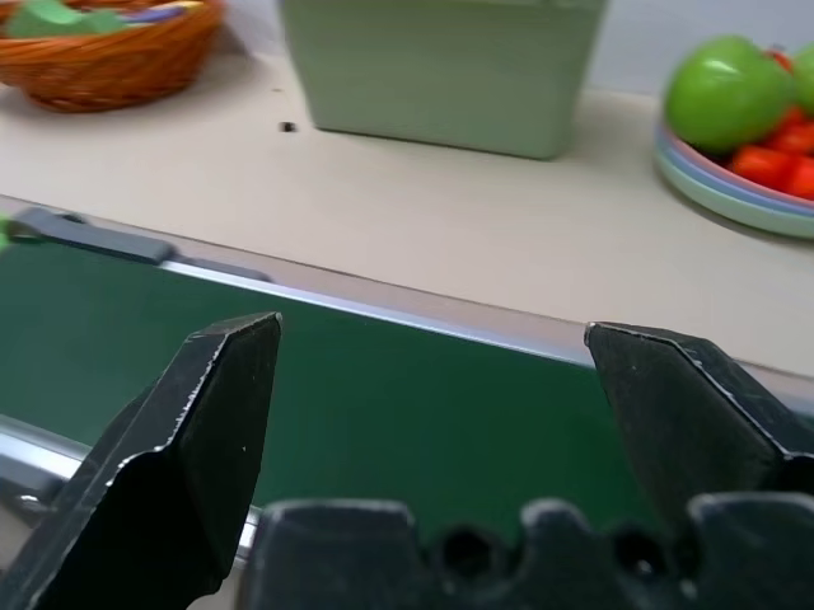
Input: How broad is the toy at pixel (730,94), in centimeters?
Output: 7.1 cm
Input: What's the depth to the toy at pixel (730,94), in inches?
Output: 12.2 in
